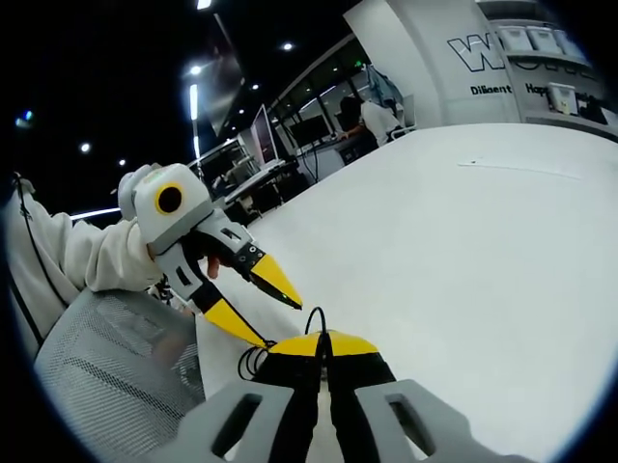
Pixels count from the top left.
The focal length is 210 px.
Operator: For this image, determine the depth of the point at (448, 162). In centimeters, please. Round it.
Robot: Maybe 38cm.
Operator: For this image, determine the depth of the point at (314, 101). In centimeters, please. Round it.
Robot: Maybe 367cm.
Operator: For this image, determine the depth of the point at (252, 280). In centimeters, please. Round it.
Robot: Maybe 16cm.
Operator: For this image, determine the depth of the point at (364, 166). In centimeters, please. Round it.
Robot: Maybe 63cm.
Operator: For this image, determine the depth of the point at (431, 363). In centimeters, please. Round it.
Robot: Maybe 11cm.
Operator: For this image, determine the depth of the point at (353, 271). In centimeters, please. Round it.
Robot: Maybe 23cm.
